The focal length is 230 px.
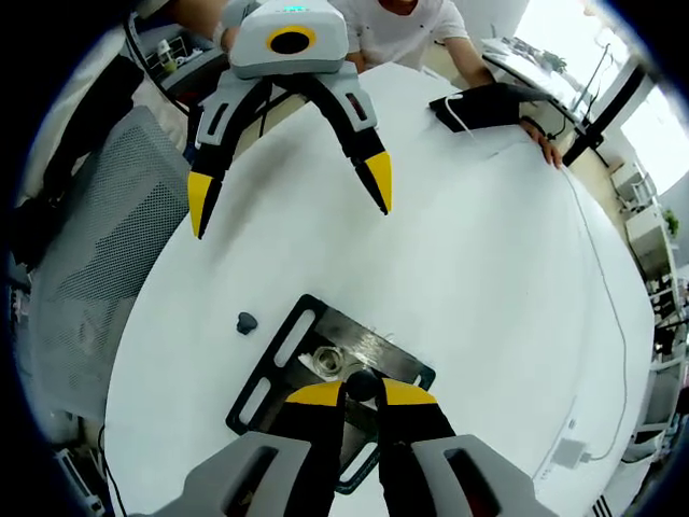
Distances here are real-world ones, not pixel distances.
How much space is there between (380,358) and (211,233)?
0.211 m

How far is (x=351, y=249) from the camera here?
213 mm

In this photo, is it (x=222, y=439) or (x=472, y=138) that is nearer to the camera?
(x=222, y=439)

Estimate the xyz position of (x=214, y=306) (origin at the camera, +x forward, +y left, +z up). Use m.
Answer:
(0.189, 0.137, -0.032)

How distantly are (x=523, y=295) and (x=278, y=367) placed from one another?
26.9cm

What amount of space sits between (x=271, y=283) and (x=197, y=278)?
8.7 centimetres

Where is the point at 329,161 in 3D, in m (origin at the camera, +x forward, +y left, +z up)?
(0.244, 0.031, 0.131)

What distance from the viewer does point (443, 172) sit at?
25.1 cm

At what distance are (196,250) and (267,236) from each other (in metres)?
0.087

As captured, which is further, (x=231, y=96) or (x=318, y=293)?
(x=318, y=293)

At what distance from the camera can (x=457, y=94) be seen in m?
0.218

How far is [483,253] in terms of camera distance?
0.222m

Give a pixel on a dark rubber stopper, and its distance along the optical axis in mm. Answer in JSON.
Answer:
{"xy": [363, 383], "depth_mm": 116}

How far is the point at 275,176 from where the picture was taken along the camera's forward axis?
0.766 ft

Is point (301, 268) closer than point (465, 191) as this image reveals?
Yes

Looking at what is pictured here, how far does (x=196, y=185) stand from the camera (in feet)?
0.408

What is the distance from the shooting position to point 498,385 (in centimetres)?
18.2

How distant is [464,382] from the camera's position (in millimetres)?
183
